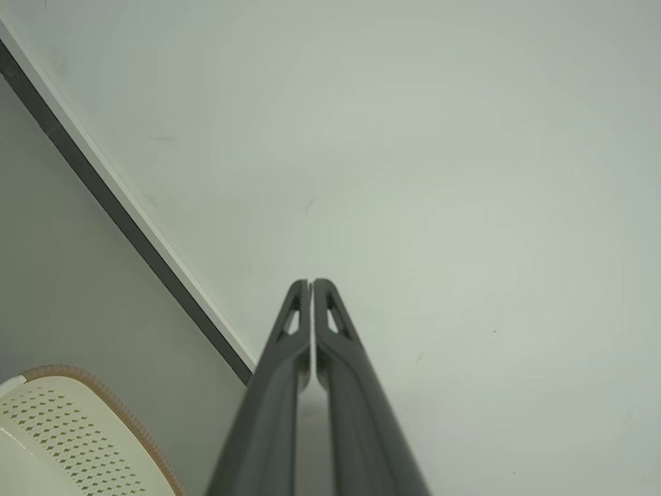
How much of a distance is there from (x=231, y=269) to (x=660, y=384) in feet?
3.214

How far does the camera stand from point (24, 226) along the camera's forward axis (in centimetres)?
47.9

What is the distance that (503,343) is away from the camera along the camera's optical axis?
73.6 centimetres

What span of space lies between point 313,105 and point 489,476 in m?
1.110

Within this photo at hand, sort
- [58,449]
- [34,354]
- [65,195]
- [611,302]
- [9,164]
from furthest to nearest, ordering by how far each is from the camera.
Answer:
[611,302], [65,195], [9,164], [34,354], [58,449]

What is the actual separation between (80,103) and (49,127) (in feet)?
0.260

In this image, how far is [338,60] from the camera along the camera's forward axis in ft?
1.652

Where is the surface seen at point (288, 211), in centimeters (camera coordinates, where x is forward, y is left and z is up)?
(62.0, 7.7, 6.7)

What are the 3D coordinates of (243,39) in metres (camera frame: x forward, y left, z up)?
(0.494, 0.129, 0.308)

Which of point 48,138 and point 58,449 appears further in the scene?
point 48,138

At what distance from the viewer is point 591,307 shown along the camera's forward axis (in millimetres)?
678

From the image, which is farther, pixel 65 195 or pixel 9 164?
pixel 65 195

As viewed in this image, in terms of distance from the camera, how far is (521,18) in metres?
0.471

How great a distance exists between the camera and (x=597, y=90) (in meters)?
0.506

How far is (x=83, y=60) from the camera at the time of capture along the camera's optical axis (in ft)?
1.688

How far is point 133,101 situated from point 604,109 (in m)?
0.733

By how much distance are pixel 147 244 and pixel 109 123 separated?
0.783 feet

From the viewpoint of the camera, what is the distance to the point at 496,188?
580 mm

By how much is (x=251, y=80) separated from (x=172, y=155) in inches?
7.66

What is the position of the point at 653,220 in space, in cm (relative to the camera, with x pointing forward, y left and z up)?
(58.8, -54.4, 4.7)

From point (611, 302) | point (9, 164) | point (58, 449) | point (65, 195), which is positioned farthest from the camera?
point (611, 302)

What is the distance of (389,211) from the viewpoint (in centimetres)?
60.8

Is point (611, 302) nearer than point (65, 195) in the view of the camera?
No
